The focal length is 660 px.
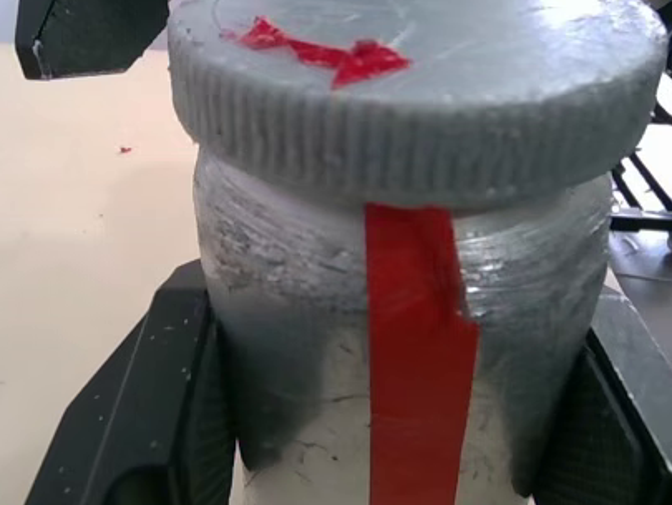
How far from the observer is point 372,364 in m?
0.061

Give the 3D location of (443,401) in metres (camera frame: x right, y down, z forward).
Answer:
(0.010, 0.014, 0.063)

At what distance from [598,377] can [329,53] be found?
0.041m

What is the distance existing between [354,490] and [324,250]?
0.029 metres

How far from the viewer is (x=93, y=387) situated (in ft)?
0.219

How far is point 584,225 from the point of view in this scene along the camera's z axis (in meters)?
0.062

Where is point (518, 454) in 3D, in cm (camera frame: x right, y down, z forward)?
(2.0, 2.2, 7.2)

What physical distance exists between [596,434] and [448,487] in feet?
0.053

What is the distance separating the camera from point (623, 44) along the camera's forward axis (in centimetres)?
6.0

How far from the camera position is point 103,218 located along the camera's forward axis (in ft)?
1.343

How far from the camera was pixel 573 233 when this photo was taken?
0.200 ft

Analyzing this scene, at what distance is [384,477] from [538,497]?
0.025 metres

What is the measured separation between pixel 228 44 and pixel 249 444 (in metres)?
0.047

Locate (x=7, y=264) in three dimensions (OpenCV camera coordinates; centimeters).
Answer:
(-18.5, 0.7, 36.4)

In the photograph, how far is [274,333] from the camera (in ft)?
0.212

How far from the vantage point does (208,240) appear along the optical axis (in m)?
0.068

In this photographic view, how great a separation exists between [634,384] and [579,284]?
1.1 cm

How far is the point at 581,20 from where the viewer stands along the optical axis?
0.065 metres
